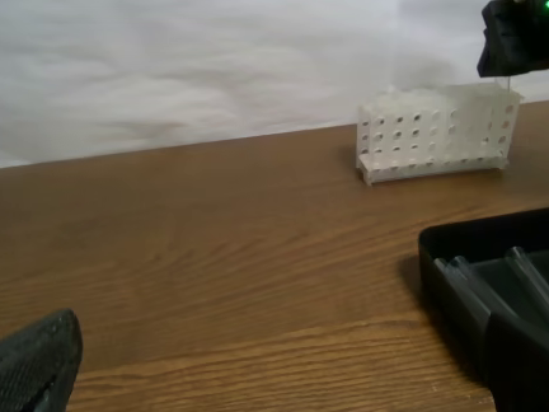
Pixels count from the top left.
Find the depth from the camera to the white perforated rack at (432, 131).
It's about 48 cm away.
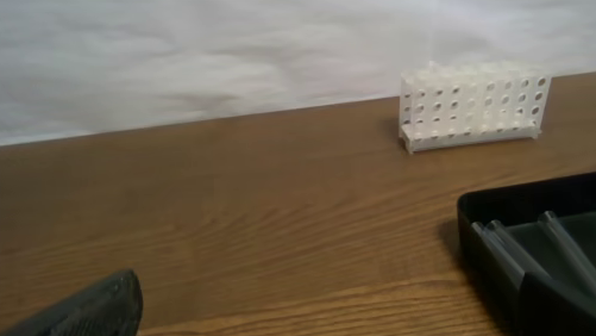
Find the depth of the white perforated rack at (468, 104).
It's about 48 cm away.
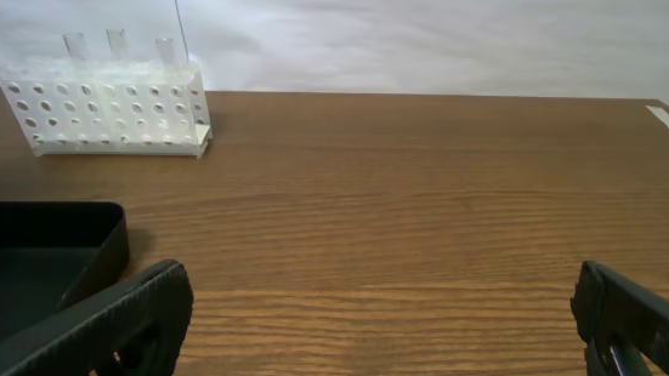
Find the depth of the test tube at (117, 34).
It's about 54 cm away.
